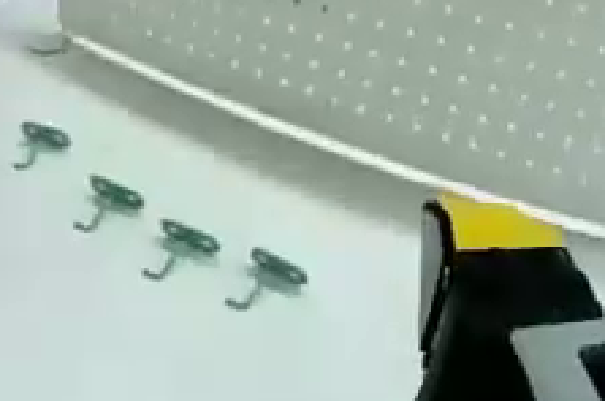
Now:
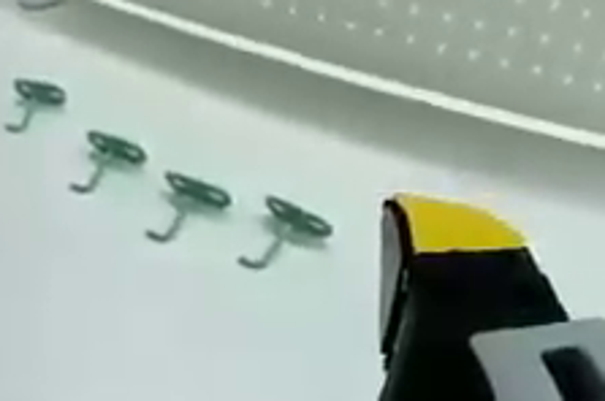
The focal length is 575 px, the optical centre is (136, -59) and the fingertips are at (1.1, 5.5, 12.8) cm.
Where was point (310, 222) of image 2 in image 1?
[289, 272]
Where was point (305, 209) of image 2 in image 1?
[285, 260]
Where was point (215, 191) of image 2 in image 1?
[206, 238]
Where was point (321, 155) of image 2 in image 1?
[302, 213]
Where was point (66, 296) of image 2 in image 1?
[66, 324]
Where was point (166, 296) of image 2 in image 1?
[155, 334]
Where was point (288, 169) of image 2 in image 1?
[273, 224]
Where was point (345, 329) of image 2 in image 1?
[319, 370]
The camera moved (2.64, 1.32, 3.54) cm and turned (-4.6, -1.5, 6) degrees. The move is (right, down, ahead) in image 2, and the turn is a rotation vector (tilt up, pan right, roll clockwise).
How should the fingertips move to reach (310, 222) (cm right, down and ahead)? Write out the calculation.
Match in image 1: (289, 272)
Lens distortion: too large to triangulate
Estimated depth ≈ 28.4 cm
Right of the camera ≈ 9.8 cm
Down from the camera ≈ 15.8 cm
From the fingertips = (right, down, depth) - fingertips = (9.8, 15.8, 28.4) - (1.1, 5.5, 12.8) = (8.7, 10.3, 15.6) cm
Is that point where the fingertips would close? no
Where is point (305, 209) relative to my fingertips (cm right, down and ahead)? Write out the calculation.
Match in image 1: (285, 260)
Lens distortion: too large to triangulate
Estimated depth ≈ 28.5 cm
Right of the camera ≈ 9.4 cm
Down from the camera ≈ 15.0 cm
From the fingertips = (right, down, depth) - fingertips = (9.4, 15.0, 28.5) - (1.1, 5.5, 12.8) = (8.3, 9.5, 15.7) cm
Is that point where the fingertips would close? no
